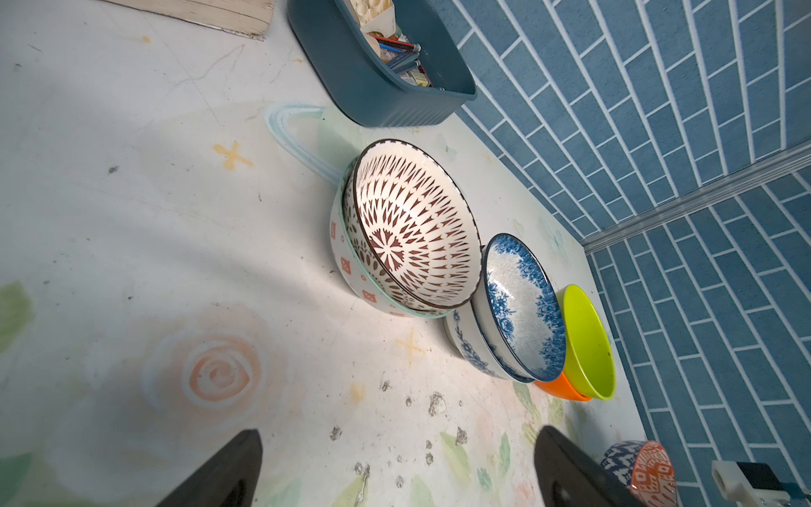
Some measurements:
### How far into the scene is the patterned bowl seen at (412, 231), counting from the camera?
24.6 cm

### Is the gripper's aim off the patterned bowl seen at (412, 231) by no more than 3 cm? True or false?
true

### what sideways move puts the gripper in line with the lime-green bowl seen at (589, 356)?
right 22.4 cm

### Compute the depth of the lime-green bowl seen at (589, 356) in camera coordinates.
32.8 cm

